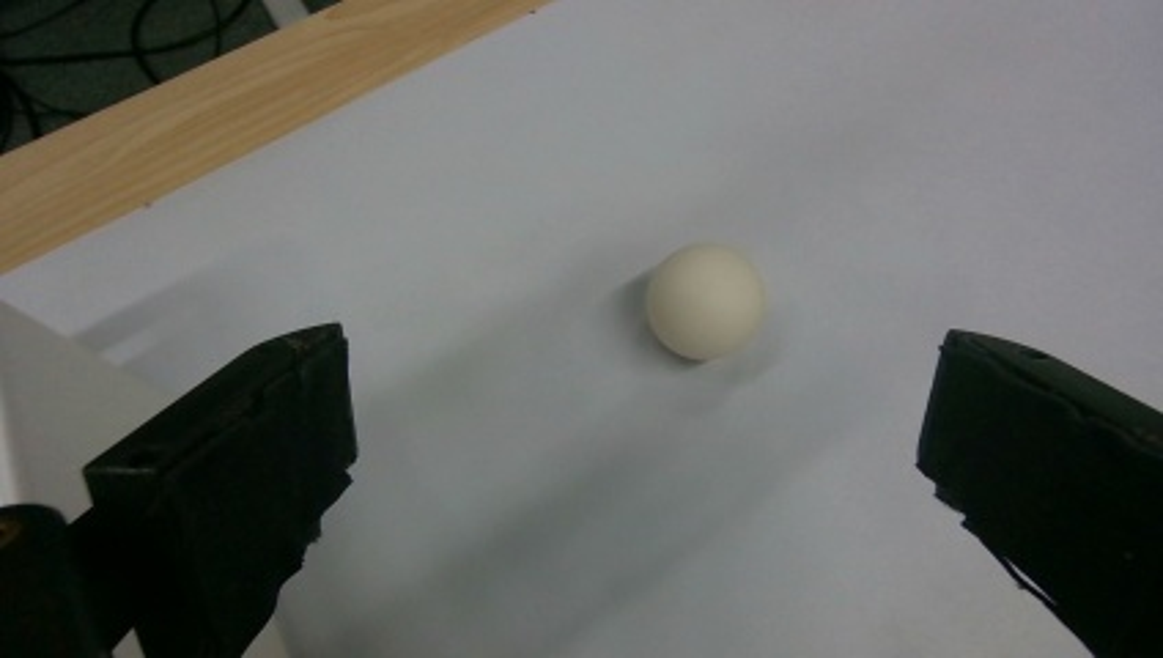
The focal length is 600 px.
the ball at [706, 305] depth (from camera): 19 centimetres
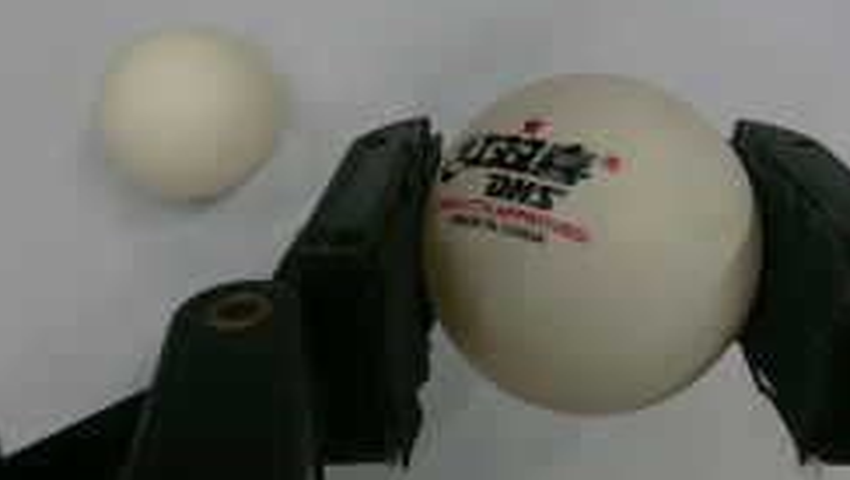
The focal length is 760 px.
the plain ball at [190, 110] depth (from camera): 16 centimetres
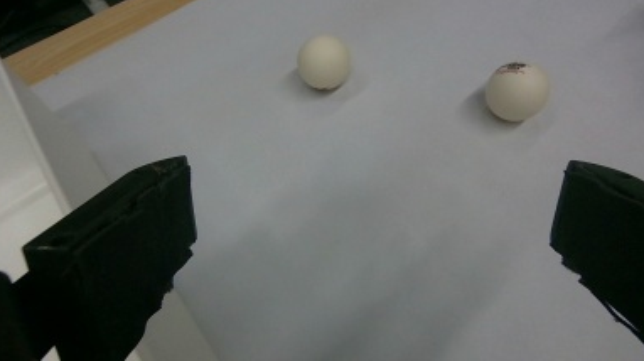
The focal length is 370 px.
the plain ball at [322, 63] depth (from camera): 26 centimetres
